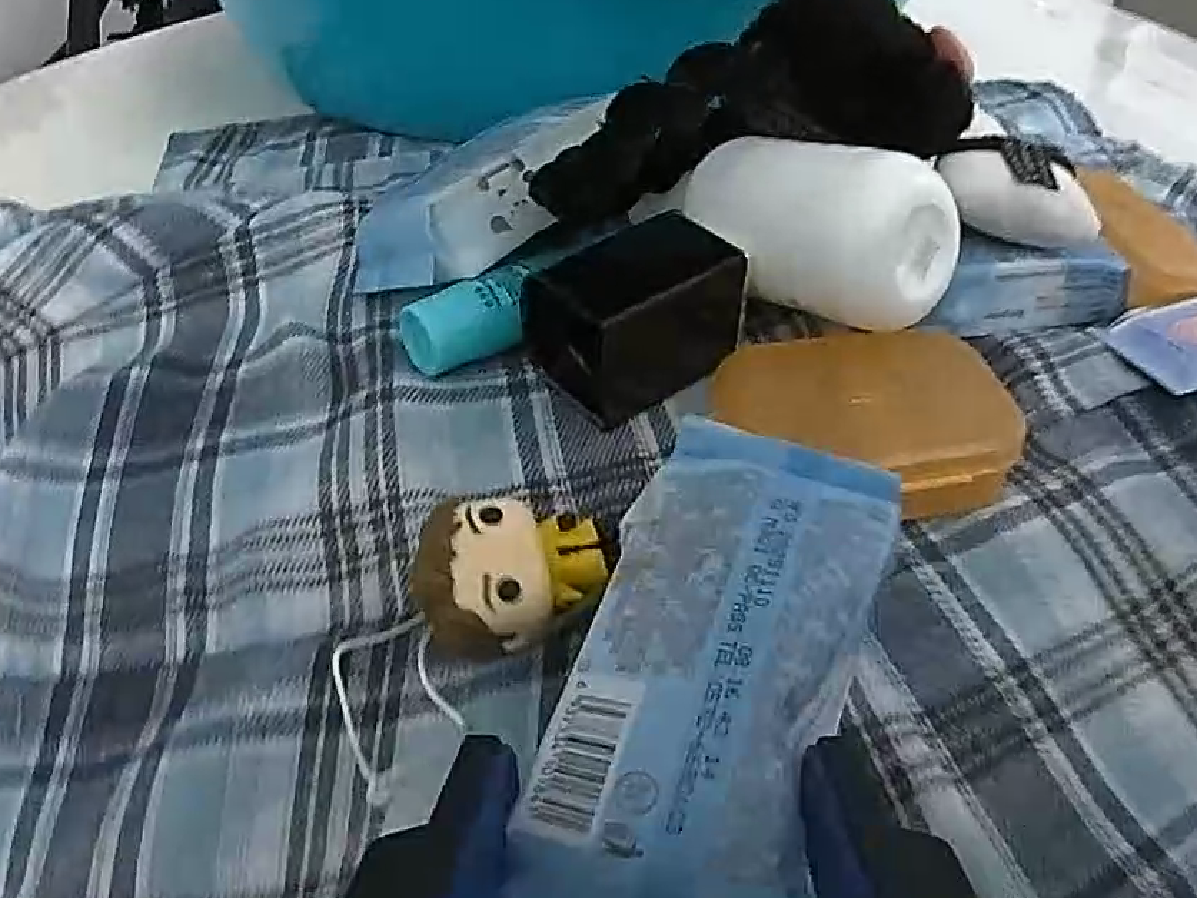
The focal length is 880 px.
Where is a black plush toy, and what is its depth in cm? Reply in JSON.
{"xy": [830, 60], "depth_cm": 17.8}
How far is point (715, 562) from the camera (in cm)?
12.2
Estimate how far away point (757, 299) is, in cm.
19.2
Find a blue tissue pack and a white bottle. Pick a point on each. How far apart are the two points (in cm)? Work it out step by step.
Blue tissue pack: at (655, 828), depth: about 10.4 cm
White bottle: at (845, 235), depth: about 16.5 cm
Gap in the image plane: about 10.3 cm
Depth gap = 16.5 - 10.4 = 6.1 cm
Distance = sqrt(gap in the image plane^2 + depth gap^2) = sqrt(10.3^2 + 6.1^2) = 12.0 cm
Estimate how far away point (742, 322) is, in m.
0.194
